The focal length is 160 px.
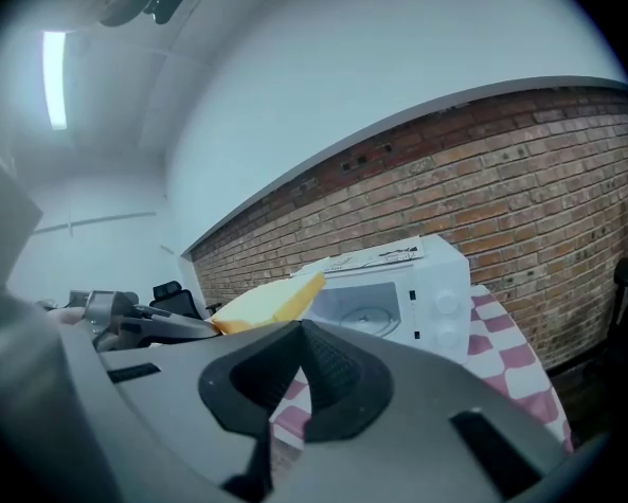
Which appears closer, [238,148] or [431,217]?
[431,217]

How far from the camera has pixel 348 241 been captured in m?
0.73

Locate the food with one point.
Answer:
[267,303]

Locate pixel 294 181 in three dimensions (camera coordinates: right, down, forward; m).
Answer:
(-0.100, -0.371, 0.798)

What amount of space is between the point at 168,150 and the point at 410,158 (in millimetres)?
2843

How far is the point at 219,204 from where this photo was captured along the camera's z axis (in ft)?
3.22

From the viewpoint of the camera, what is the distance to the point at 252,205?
3.294ft

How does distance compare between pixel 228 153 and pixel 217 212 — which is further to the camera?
pixel 217 212

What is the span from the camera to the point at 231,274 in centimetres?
134.8

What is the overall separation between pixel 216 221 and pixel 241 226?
193 millimetres

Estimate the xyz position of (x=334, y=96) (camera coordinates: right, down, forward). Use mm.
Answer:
(84, -593, 462)

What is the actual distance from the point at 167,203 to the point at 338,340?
2.84 meters

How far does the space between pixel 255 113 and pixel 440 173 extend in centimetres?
92.4

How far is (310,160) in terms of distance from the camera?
0.61 m

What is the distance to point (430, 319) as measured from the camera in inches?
10.46

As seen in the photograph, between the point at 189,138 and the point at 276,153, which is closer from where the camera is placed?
the point at 276,153

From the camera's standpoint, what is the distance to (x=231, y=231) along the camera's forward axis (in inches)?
47.14

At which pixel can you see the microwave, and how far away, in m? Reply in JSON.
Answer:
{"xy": [391, 292], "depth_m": 0.509}

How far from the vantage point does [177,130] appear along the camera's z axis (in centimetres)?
128.8
